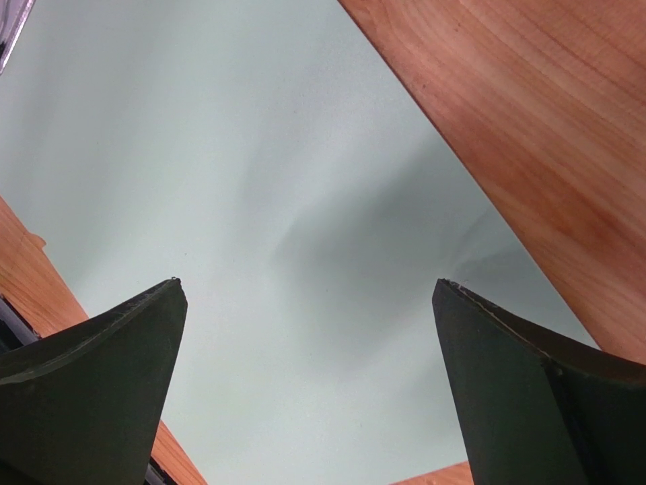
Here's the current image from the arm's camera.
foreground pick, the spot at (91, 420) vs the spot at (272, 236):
The spot at (91, 420)
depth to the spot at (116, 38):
189 mm
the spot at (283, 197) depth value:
178 mm
